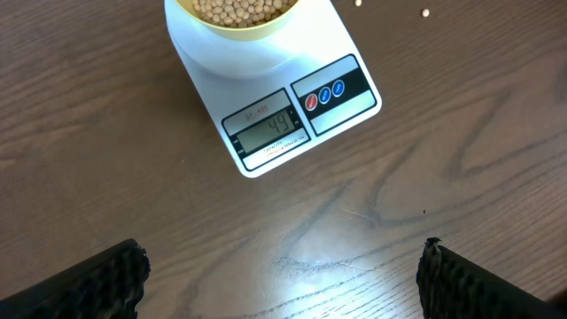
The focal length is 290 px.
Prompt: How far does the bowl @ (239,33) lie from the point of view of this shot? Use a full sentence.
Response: Relative to the camera, the bowl @ (239,33) sits at a depth of 21.8 centimetres.

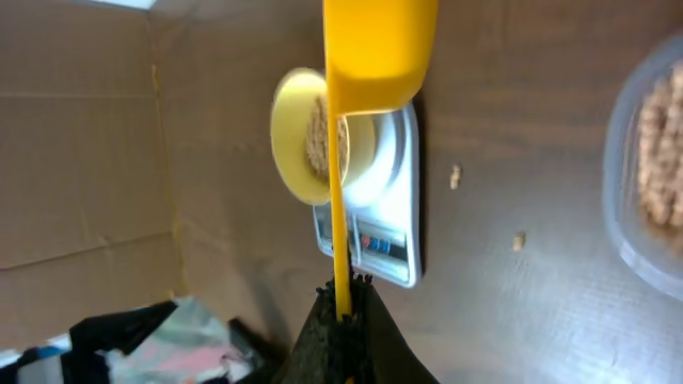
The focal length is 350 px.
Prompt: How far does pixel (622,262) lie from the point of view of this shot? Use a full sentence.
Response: Relative to the camera, pixel (622,262) sits at a depth of 22.1 centimetres.

